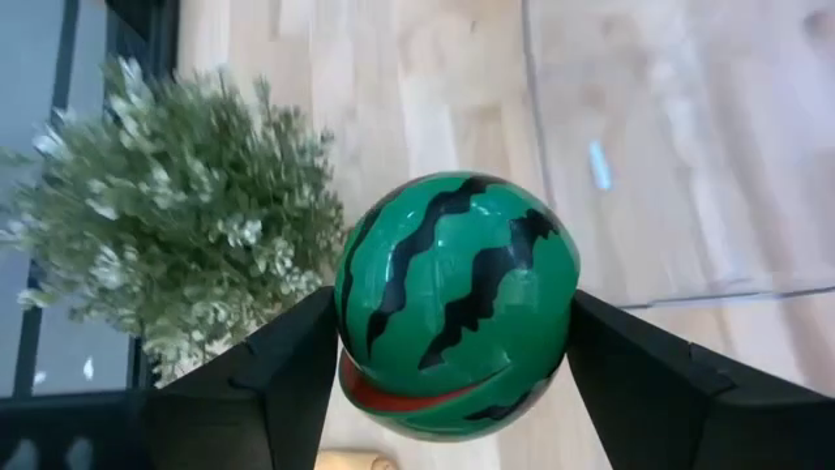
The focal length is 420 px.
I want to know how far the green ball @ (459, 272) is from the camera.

9 centimetres

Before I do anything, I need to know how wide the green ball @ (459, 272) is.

5 centimetres

